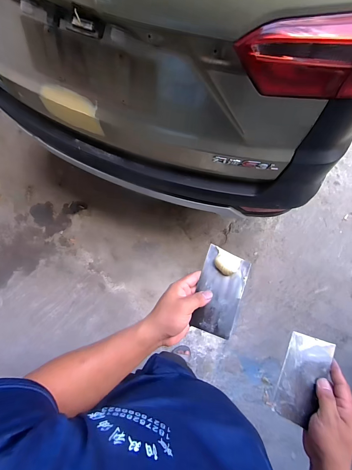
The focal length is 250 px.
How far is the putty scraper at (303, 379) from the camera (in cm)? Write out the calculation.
Opposite edges: (317, 338), (292, 422)
Real span ≈ 14.1 cm
Span in the image = √((317 - 292)² + (422 - 338)²) = 88 px
Depth = focal length × real span / span in the image = 250 × 14.1 / 88 = 40.1 cm
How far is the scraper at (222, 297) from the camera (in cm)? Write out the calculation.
Opposite edges: (231, 253), (206, 332)
Real span ≈ 13.4 cm
Span in the image = √((231 - 206)² + (332 - 253)²) = 83 px
Depth = focal length × real span / span in the image = 250 × 13.4 / 83 = 40.4 cm
